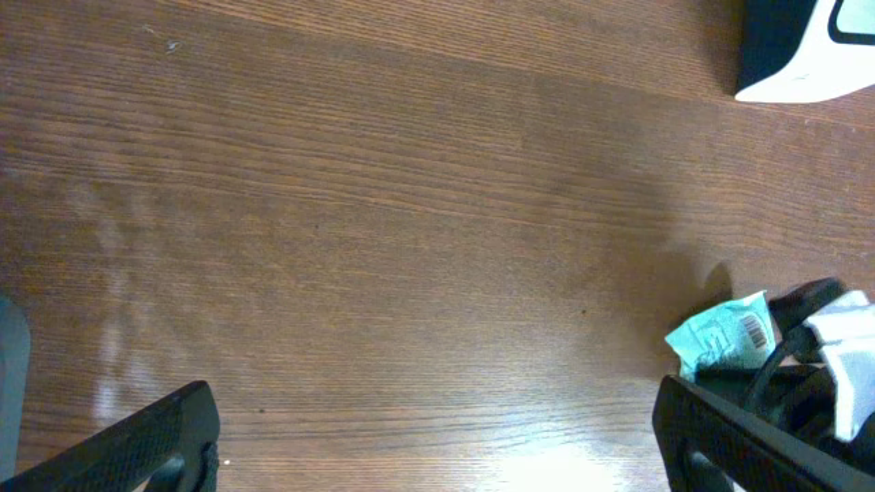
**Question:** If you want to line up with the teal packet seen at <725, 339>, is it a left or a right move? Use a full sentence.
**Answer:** The lateral correction needed for the teal packet seen at <725, 339> is to the right.

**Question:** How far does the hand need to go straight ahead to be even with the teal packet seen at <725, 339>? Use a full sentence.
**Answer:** Looking down the gripper's axis, the fingertips are behind the teal packet seen at <725, 339> by 0.197 metres.

